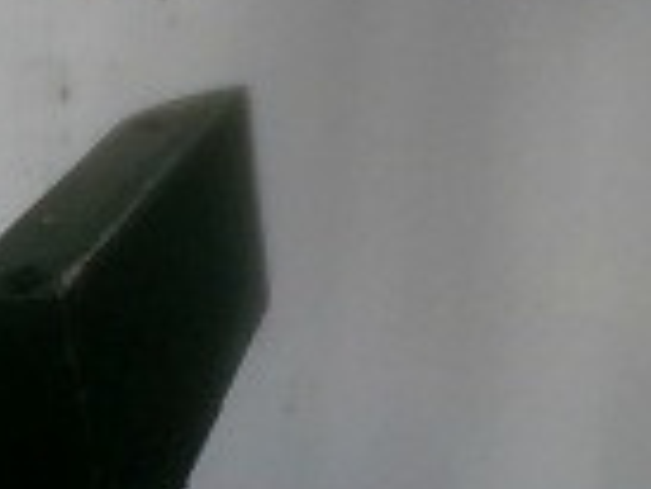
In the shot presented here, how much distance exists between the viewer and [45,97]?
31.9cm

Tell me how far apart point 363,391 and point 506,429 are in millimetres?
44

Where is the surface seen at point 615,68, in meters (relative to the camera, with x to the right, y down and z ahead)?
(0.082, -0.049, 0.281)

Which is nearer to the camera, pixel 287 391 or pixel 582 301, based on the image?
pixel 582 301

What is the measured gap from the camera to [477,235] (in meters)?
0.298

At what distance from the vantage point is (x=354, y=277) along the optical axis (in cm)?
30.9

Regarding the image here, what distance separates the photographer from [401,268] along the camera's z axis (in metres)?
0.305

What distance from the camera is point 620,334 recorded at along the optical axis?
29.4 cm

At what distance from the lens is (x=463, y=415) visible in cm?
30.9

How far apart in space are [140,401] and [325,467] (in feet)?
0.804

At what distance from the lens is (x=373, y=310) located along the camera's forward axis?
0.310 m

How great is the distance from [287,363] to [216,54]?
9.3cm

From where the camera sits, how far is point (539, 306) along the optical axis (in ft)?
0.979

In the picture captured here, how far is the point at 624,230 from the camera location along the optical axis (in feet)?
0.947

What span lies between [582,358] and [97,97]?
0.161 meters

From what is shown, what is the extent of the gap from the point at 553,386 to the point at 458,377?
0.028 m

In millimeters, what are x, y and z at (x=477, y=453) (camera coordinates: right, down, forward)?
(46, 62, 310)

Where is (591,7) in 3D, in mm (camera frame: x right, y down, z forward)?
(75, -67, 279)

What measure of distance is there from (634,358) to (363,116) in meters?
0.106
